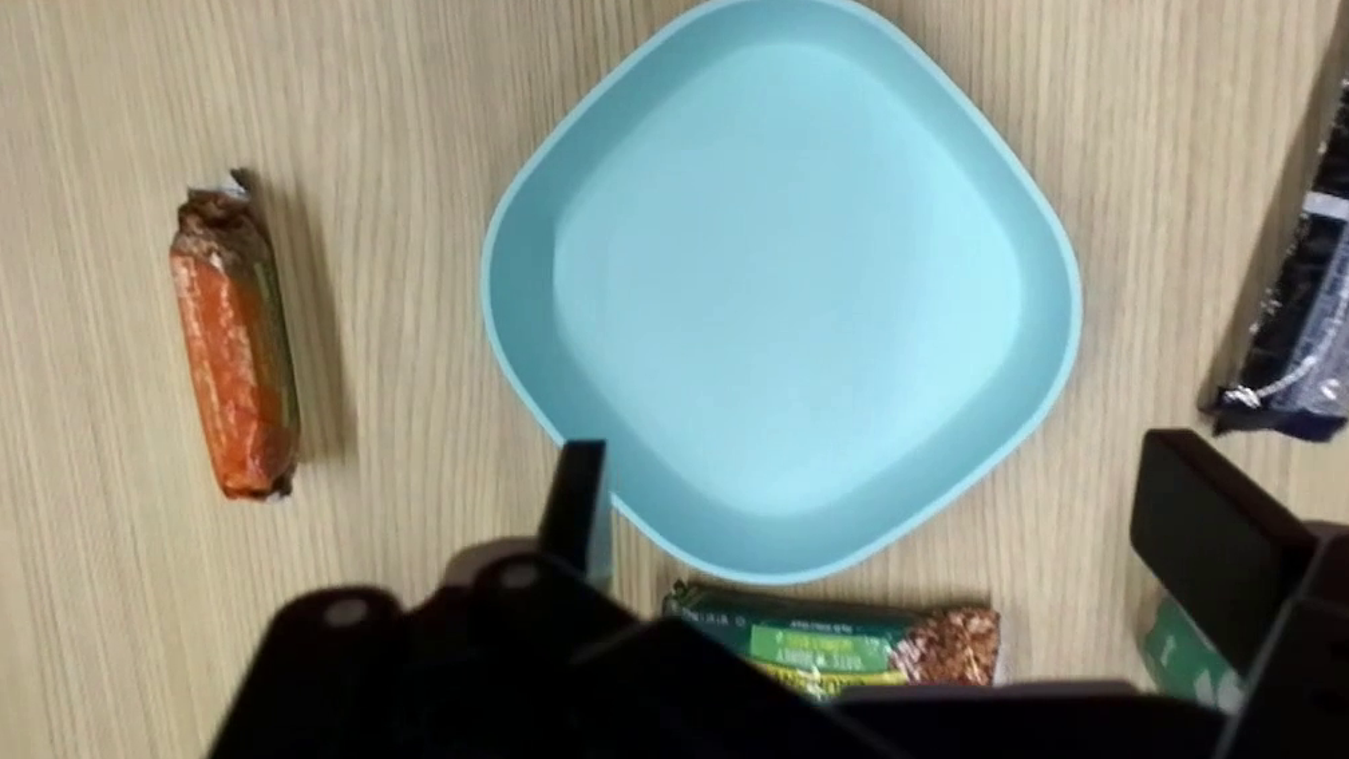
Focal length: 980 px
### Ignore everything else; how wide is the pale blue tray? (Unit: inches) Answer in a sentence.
That'd be about 7.4in.

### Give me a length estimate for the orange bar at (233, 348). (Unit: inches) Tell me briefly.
About 4.7in, I think.

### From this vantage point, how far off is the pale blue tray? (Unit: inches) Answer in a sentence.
It's 14.3in away.

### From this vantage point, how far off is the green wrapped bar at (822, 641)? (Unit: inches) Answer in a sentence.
It's roughly 14.7in from the lens.

